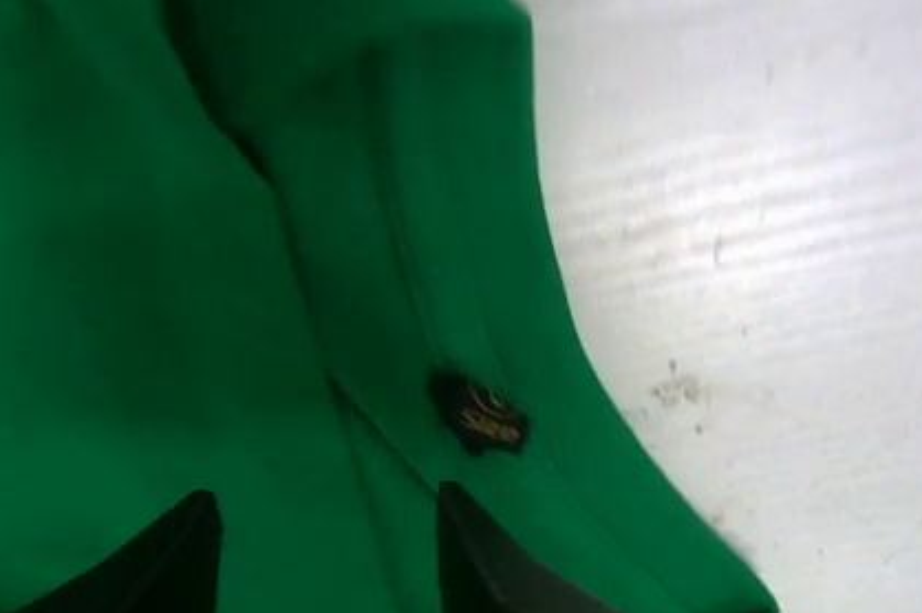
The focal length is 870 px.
In the image, going from the small dark label to the green cloth seen at (89, 188), is the direction up or down?
A: up
B: down
A: up
In terms of the image's left and right, which way does the green cloth seen at (89, 188) go to reach the small dark label?
A: left
B: right
B: right
Would 0.8 inches of travel straight ahead put the fingertips short of the green cloth seen at (89, 188)?
A: Yes
B: No
A: Yes
